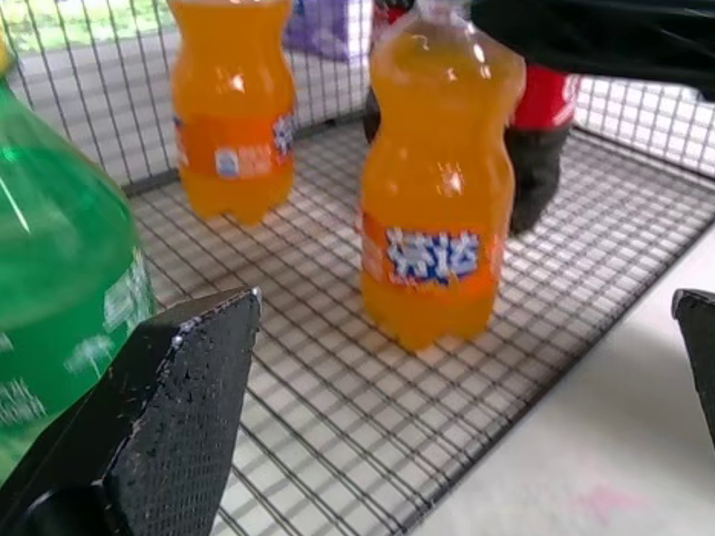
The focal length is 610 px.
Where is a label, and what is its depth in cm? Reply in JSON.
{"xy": [219, 147], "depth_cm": 31.3}
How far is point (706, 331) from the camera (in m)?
0.095
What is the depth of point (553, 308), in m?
0.301
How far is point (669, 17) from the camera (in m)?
0.146
